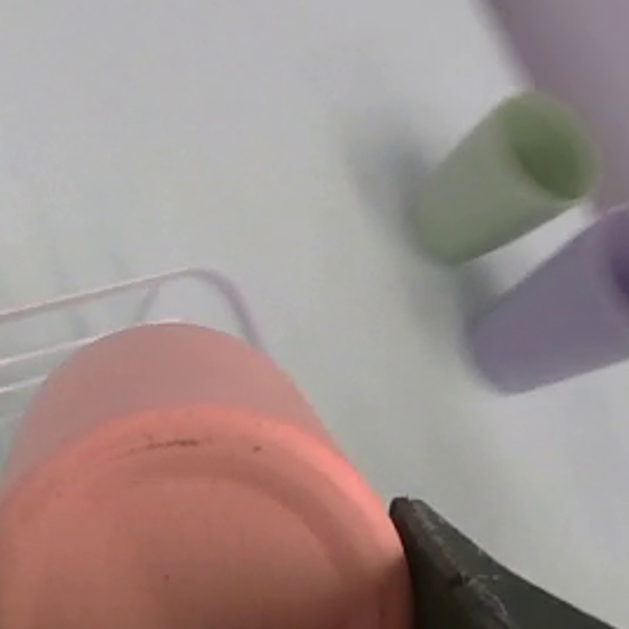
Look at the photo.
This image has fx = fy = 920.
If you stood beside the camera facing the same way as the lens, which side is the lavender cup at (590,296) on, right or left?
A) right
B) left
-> A
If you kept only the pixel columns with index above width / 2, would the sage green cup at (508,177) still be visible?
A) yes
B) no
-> A
